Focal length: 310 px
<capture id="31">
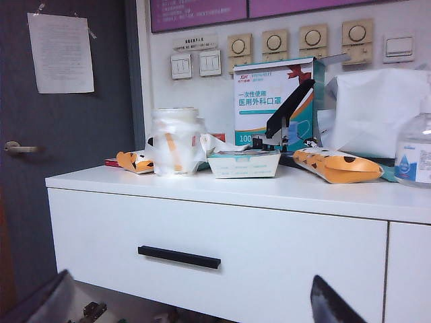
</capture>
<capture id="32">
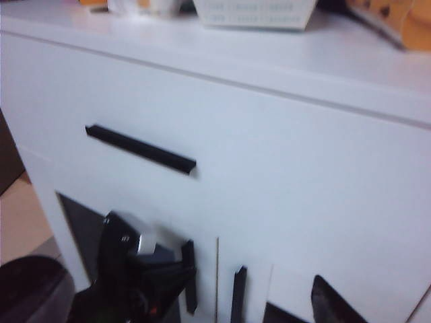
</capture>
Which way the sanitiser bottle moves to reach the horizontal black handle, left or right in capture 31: left.
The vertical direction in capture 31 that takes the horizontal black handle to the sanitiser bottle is up.
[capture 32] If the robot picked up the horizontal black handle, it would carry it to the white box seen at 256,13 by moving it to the right in the frame.
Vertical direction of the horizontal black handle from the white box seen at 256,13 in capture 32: down
